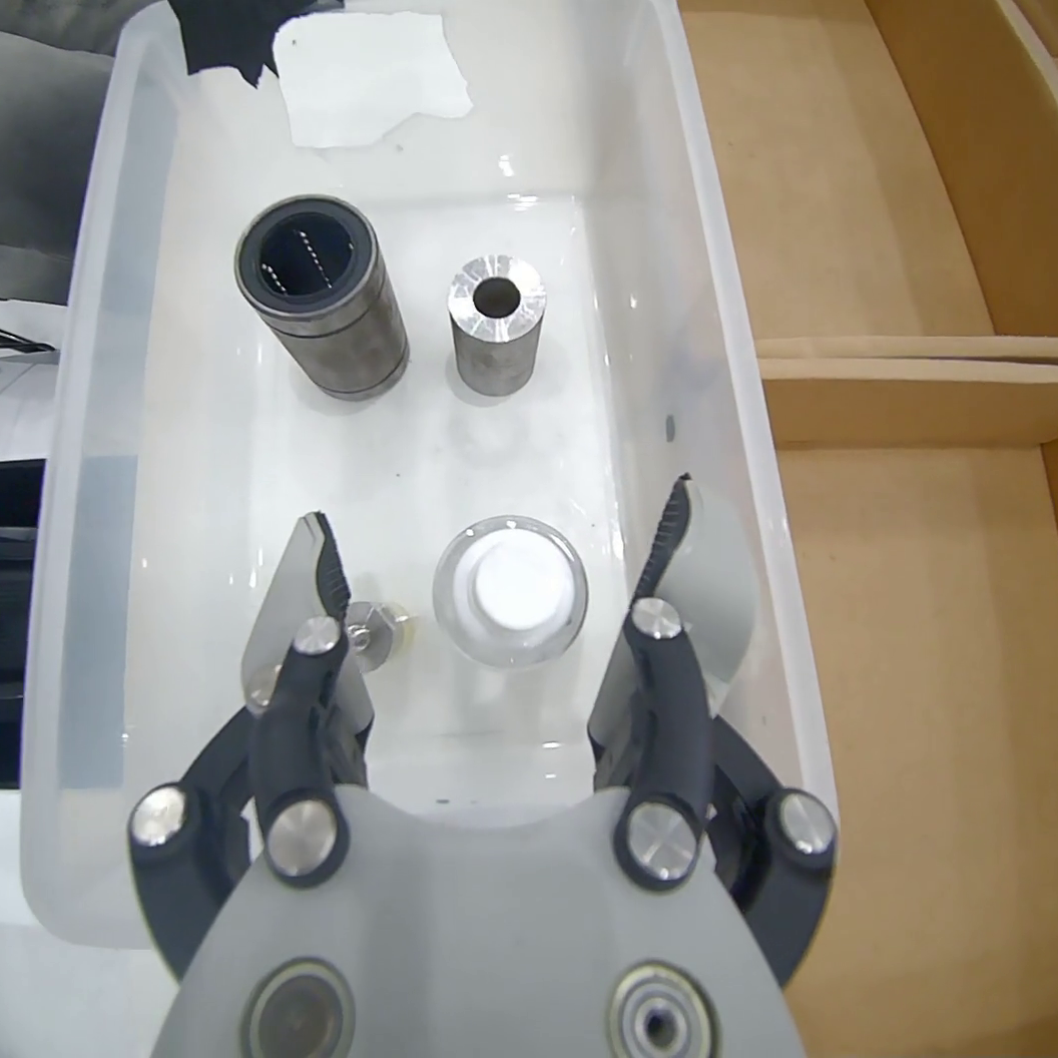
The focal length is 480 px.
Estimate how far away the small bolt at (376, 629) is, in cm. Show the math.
Actual size ≈ 2.3 cm
Edge pixels: (376, 603), (376, 669)
Size in the image = 669 - 603 = 66 px
Distance from the camera = focal length · actual size / size in the image = 480 · 2.3 / 66 = 16.7 cm
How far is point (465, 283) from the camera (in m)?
0.19
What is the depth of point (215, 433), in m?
0.22
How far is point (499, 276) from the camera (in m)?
0.19
